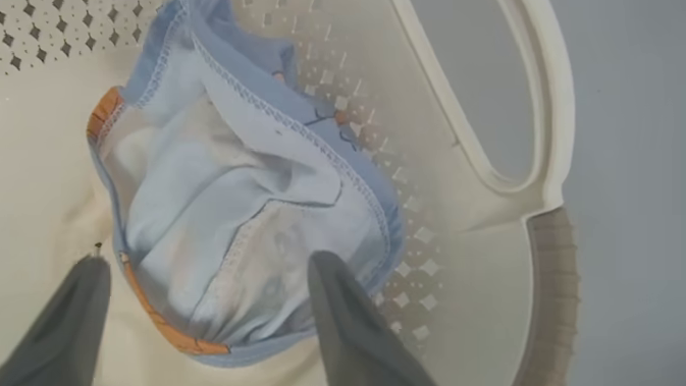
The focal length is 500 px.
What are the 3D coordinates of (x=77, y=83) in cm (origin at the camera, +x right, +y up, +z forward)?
(-12.9, 5.4, 22.3)

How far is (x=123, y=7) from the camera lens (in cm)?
19.5

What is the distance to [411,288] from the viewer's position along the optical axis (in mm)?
190

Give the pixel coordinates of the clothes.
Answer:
(233, 210)

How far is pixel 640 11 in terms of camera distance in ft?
1.365

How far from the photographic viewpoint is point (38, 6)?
0.171 meters

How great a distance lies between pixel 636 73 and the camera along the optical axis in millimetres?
401

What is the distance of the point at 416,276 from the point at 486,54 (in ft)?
0.670

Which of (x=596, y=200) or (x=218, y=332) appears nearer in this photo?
(x=218, y=332)

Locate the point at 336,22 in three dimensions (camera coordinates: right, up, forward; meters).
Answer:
(-0.002, 0.060, 0.178)

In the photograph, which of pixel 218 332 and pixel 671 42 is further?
pixel 671 42

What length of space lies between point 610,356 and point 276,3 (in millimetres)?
295

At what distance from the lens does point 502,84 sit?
13.53 inches

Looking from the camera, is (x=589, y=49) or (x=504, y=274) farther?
(x=589, y=49)

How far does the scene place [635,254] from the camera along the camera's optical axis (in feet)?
1.210

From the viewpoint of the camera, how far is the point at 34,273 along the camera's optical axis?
0.214m

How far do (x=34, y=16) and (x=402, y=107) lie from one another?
146 millimetres

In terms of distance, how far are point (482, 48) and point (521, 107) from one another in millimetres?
45
